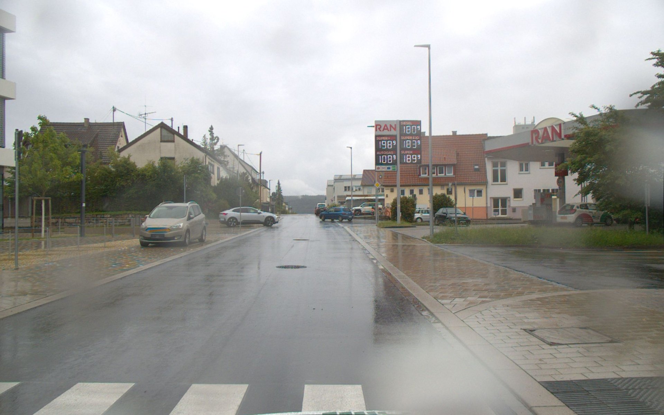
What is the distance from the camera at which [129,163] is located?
53.6m

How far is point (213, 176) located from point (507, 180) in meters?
33.9

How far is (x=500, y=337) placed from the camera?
6619mm

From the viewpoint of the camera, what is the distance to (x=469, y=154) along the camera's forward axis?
217 ft

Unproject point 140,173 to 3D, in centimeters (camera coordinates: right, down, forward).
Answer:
(-1889, -279, 5365)

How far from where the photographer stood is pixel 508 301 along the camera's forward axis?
882 cm

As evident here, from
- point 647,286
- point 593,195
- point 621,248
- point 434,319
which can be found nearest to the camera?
point 434,319

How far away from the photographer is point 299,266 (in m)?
14.8

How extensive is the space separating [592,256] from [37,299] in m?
19.8

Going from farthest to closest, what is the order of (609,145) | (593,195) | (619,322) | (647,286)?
1. (593,195)
2. (609,145)
3. (647,286)
4. (619,322)

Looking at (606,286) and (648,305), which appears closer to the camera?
(648,305)

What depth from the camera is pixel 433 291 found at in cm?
1030

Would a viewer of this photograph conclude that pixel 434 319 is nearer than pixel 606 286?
Yes

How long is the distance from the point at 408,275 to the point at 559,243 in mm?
11591

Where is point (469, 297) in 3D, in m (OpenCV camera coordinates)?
(2.25, 1.50, 9.48)

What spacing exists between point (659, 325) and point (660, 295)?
241cm

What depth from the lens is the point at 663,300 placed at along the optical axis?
27.8 feet

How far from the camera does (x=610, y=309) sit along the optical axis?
784cm

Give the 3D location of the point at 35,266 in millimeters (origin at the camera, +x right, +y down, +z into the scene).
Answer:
(-7600, 1497, 14030)

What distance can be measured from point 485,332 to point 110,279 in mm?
8098

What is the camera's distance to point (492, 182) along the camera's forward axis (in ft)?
209

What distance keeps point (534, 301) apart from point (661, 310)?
1698mm

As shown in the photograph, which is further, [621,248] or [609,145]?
[609,145]
